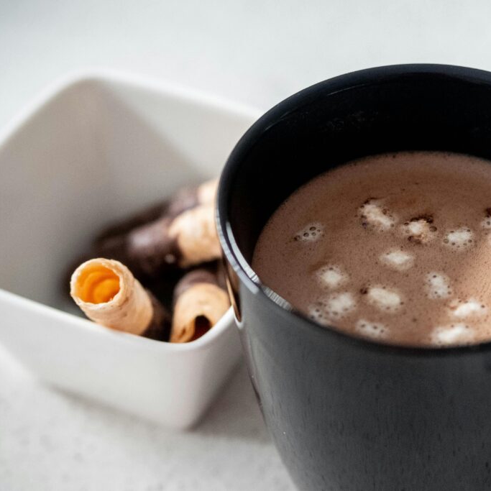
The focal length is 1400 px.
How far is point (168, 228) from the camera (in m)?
0.401
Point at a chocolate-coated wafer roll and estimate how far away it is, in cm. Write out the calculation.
Location: (166, 244)
Opposite edges: (95, 254), (216, 232)
Size in the image = √((216 − 95)² + (254 − 232)²) = 123 px
Physical size ≈ 3.5 cm
Distance = focal length × physical size ÷ size in the image = 1400 × 3.5 ÷ 123 = 39.8 cm
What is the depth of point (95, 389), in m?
0.365
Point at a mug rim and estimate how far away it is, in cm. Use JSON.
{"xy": [422, 69], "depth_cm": 29.6}
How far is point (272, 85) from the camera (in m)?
0.472
